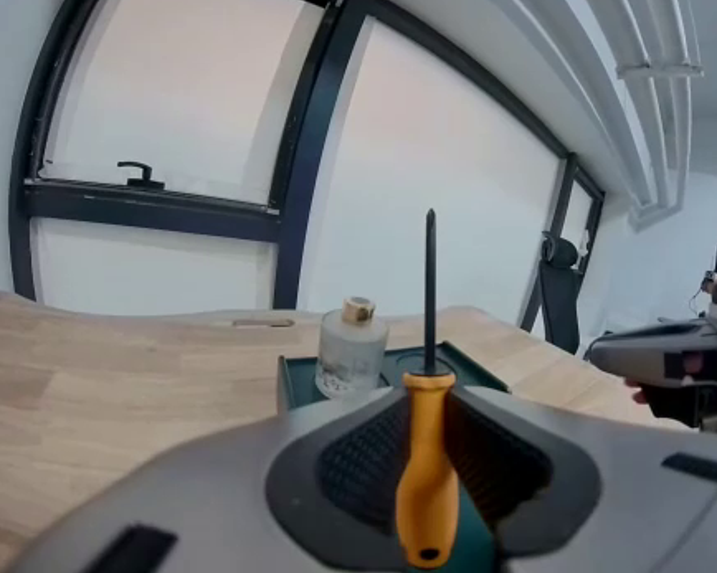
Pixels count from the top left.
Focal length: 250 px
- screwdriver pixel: (423, 492)
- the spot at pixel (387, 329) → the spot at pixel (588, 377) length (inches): 20.8
